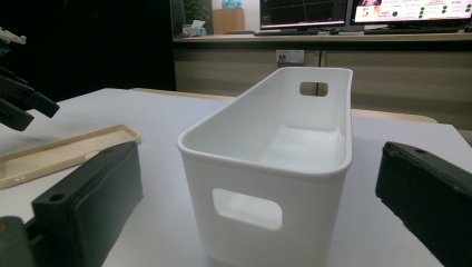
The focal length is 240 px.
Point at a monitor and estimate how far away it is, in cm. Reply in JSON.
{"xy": [302, 15], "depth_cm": 167.1}
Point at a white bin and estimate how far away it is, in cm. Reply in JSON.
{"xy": [266, 152], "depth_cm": 31.8}
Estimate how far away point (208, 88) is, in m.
1.820
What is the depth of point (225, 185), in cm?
13.6
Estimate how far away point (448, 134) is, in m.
0.353
